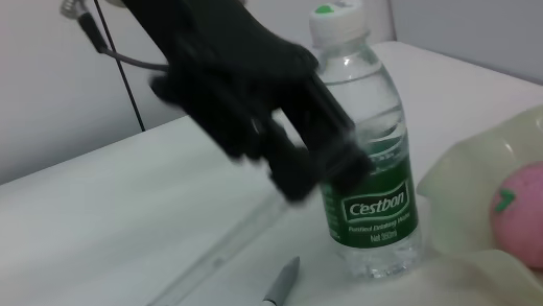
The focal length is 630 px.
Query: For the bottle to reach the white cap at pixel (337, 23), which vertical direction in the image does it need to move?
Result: Up.
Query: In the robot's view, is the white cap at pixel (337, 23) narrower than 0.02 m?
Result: Nope.
